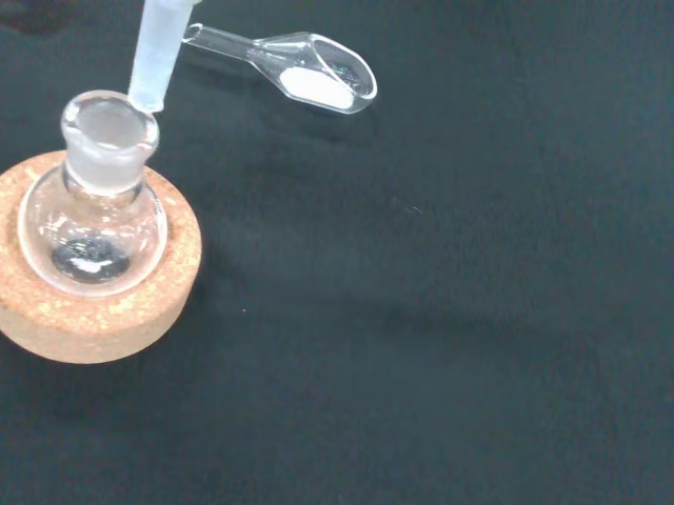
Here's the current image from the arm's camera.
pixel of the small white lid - can't see any small white lid
closer to viewer the round-bottom flask vs pixel (331, 253) - the round-bottom flask
pixel (333, 136) z-depth - 35.1 cm
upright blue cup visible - no
pixel (397, 455) depth beyond pixel (67, 227) - 5.6 cm
